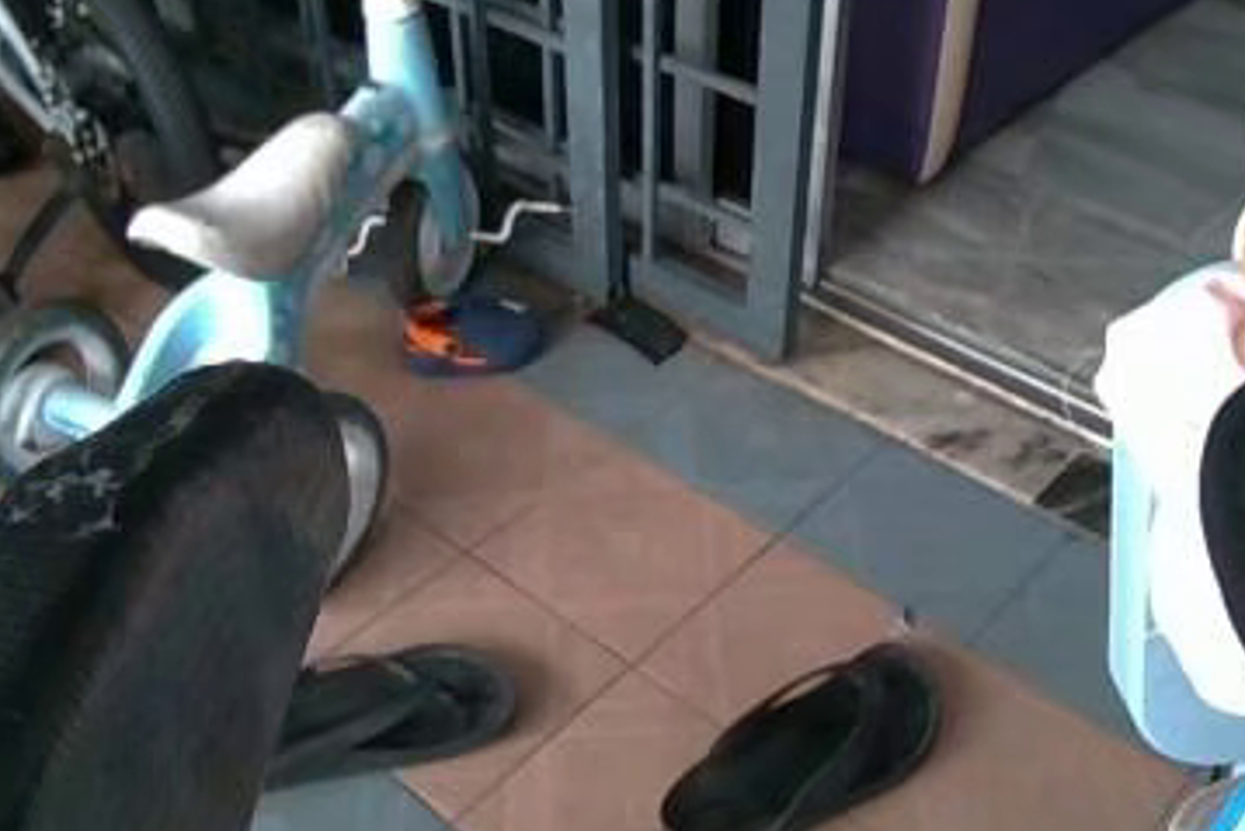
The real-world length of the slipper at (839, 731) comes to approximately 0.219 m.
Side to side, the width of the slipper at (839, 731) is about 0.093 m.
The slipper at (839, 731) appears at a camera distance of 0.989 m.
